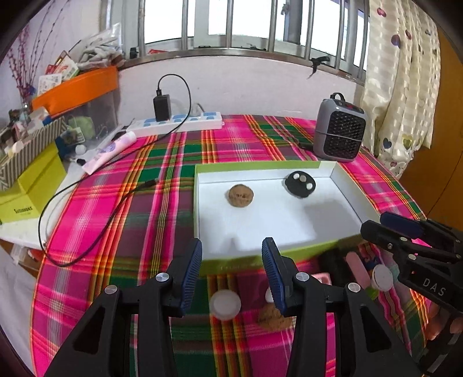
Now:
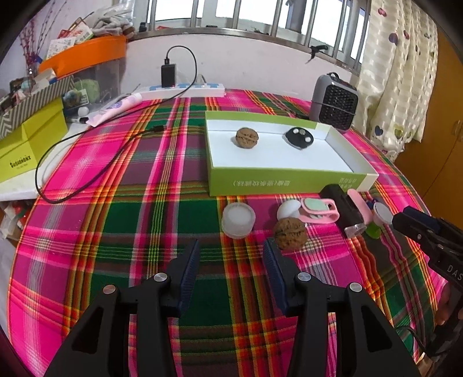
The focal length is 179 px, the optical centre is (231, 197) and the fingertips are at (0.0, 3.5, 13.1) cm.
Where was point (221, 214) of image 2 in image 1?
[210, 297]
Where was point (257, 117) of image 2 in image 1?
[253, 164]
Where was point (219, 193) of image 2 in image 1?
[209, 274]
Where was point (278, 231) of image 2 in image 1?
[261, 320]
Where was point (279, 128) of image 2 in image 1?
[278, 173]
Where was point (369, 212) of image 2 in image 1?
[366, 278]
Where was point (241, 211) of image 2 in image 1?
[228, 301]
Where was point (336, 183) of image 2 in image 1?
[334, 248]
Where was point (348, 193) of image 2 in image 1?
[346, 259]
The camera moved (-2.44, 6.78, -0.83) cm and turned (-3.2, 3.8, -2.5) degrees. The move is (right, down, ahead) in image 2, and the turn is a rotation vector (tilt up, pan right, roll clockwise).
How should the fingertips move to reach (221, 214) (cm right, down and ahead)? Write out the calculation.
In image 1: (210, 297)
Lens distortion: too large to triangulate
Depth ≈ 16.4 cm
Right of the camera = (x − centre x) × depth ÷ focal length = (221 − 231) × 16.4 ÷ 179 = -0.9 cm
Down from the camera = (y − centre y) × depth ÷ focal length = (214 − 197) × 16.4 ÷ 179 = 1.6 cm
Offset = (right, down, depth) − fingertips = (-0.9, 1.6, 16.4) − (0.0, 3.5, 13.1) = (-0.9, -1.9, 3.3) cm
Between the fingers? no
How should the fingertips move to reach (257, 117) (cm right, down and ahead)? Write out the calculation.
In image 1: (253, 164)
Lens distortion: too large to triangulate
Depth ≈ 26.3 cm
Right of the camera ≈ 4.2 cm
Down from the camera ≈ -12.8 cm
Offset = (right, down, depth) − fingertips = (4.2, -12.8, 26.3) − (0.0, 3.5, 13.1) = (4.2, -16.3, 13.2) cm
Between the fingers? no
